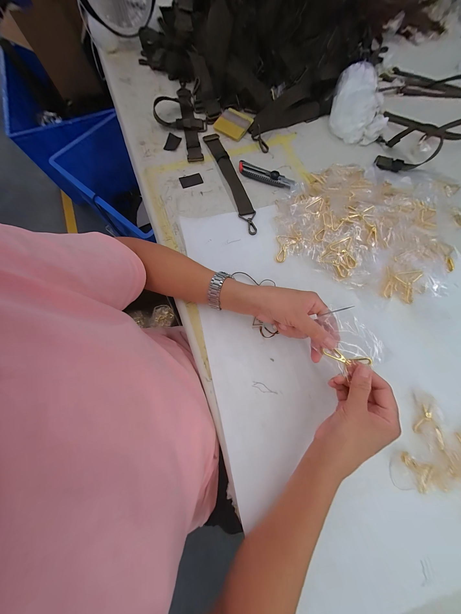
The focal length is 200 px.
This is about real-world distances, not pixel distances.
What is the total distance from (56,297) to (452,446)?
0.588 meters

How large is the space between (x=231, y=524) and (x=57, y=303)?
516 mm

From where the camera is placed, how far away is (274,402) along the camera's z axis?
34.3 centimetres

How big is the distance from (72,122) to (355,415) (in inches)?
60.27

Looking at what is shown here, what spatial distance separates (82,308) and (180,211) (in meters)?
0.342

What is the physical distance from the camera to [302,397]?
0.346 meters

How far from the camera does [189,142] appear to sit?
1.775 feet

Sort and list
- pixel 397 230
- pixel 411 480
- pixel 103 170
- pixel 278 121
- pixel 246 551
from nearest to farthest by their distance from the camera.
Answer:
1. pixel 246 551
2. pixel 411 480
3. pixel 397 230
4. pixel 278 121
5. pixel 103 170

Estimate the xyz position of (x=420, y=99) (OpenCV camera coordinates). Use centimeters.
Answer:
(56.4, -61.8, 58.3)

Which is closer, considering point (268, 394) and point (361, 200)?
point (268, 394)

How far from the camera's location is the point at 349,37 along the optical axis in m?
0.520

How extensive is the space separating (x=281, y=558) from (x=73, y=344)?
349 millimetres

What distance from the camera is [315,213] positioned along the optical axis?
42.2 centimetres

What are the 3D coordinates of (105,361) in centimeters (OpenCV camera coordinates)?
(-12.8, 5.6, 20.1)

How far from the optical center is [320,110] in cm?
54.3

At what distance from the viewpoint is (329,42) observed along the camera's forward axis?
1.699ft

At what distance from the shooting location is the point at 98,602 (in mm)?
137

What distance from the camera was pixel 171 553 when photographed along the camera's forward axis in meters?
0.206

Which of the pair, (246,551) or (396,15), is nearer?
(246,551)

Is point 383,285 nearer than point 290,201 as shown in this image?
Yes

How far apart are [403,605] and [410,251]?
22.11 inches

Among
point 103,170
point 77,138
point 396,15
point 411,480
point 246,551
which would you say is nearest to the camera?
point 246,551

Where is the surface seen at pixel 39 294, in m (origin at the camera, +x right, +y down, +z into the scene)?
(-0.161, -0.011, 0.165)
